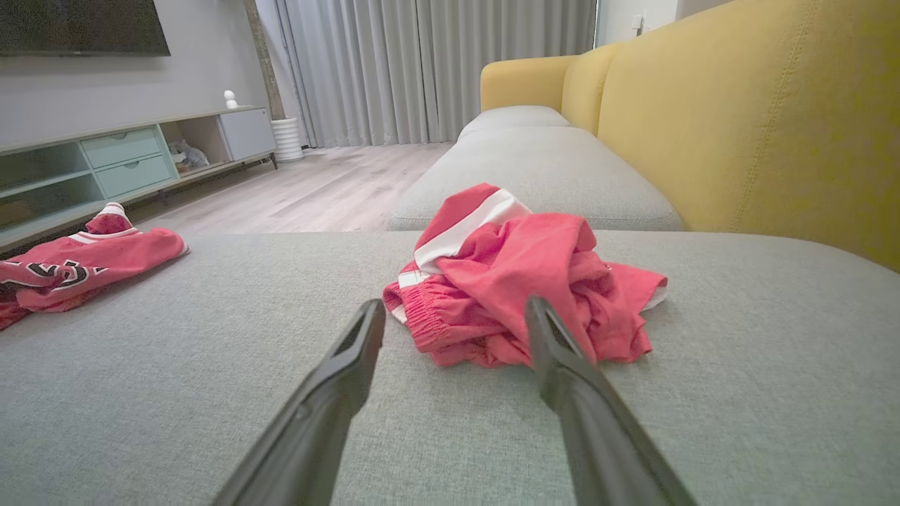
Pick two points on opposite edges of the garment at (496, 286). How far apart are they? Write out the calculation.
Physical size ≈ 16.7 cm
Endpoints: (413, 257), (647, 339)
Size in pixels = √((647 - 413)² + (339 - 257)²) = 248 px
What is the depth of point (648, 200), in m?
0.625
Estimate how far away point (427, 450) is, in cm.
18.7
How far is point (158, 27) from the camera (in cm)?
210.0
